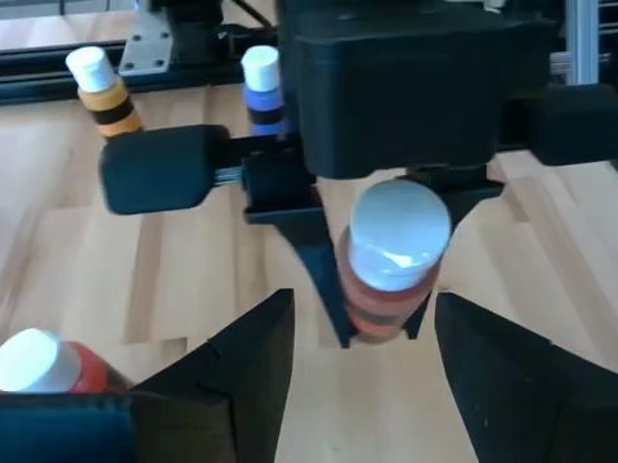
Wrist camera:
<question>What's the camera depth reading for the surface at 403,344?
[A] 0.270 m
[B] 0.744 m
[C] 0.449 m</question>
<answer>[A]</answer>
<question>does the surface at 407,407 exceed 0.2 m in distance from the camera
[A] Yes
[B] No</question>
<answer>[A]</answer>
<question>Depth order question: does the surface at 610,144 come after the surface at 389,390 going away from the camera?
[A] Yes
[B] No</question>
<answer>[B]</answer>
